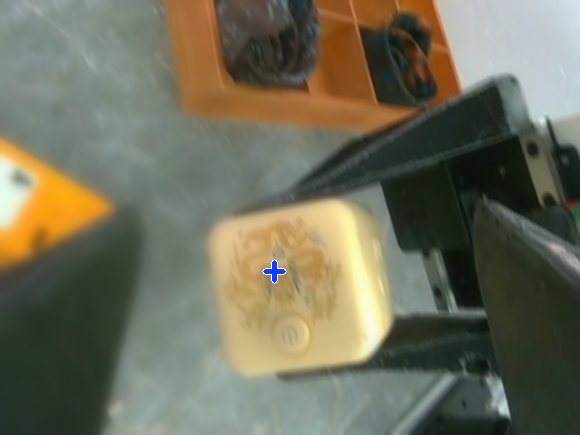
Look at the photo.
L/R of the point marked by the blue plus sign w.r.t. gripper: left
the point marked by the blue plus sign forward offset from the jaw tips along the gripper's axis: 12 mm
